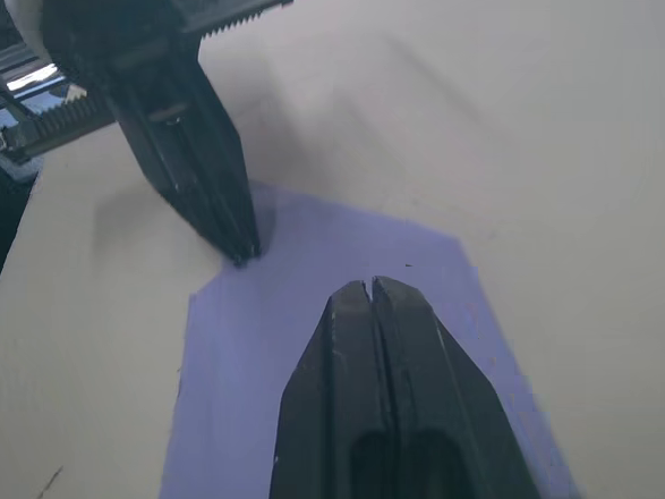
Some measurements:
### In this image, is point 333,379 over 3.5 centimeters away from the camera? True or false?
true

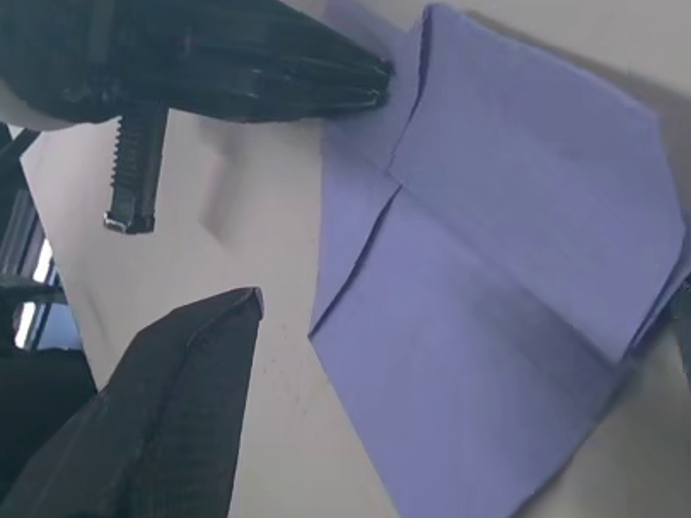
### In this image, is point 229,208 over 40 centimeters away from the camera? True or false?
false

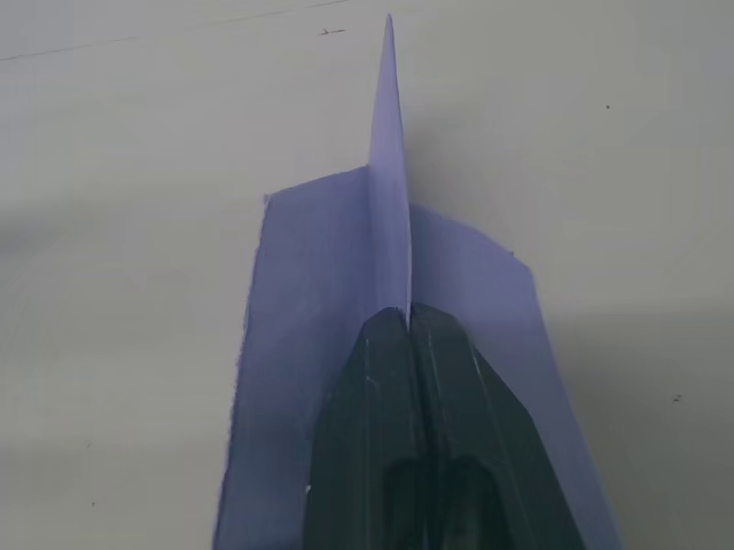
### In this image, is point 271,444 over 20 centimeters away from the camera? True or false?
false

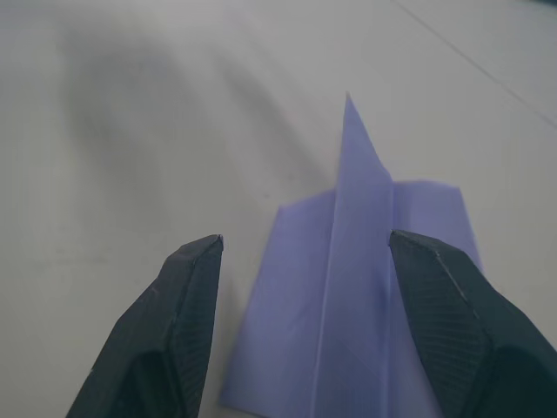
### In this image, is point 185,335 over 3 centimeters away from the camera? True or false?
true

